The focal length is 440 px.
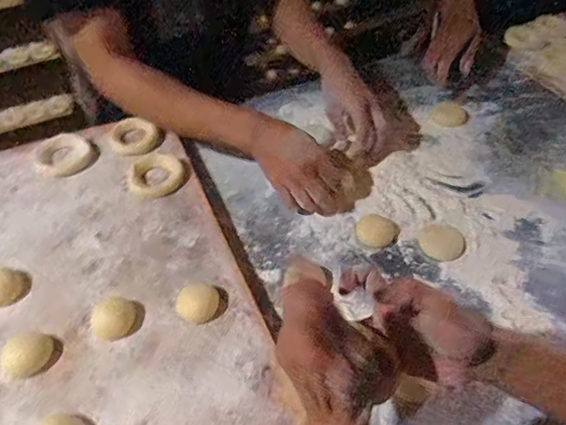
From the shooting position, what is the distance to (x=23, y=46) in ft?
4.70

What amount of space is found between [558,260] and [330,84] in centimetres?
40.1

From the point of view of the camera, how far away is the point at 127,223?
590 millimetres

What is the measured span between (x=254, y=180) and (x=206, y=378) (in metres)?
0.31

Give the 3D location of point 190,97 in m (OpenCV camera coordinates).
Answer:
(-0.134, -0.165, 0.641)

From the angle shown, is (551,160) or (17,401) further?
(551,160)

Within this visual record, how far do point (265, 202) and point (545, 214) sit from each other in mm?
396

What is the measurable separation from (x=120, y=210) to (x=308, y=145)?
27.1 centimetres

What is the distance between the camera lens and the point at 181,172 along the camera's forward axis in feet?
2.08

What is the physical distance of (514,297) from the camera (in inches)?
21.40

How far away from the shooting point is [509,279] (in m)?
0.56

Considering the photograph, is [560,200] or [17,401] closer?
[17,401]

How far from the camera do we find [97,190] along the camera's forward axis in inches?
24.54

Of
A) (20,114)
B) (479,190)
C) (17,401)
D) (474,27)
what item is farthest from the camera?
(20,114)

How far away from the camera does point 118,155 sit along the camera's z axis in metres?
0.66

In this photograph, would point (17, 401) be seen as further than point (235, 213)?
No

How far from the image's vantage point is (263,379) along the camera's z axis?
0.45 m

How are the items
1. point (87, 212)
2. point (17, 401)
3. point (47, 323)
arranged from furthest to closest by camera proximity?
point (87, 212), point (47, 323), point (17, 401)

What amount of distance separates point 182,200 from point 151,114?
0.15 m

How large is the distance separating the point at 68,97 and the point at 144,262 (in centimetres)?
132.0

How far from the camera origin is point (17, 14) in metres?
1.36

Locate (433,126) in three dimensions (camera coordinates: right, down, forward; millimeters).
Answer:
(256, -146, 764)

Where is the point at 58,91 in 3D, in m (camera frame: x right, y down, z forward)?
(-0.824, -0.441, 1.632)
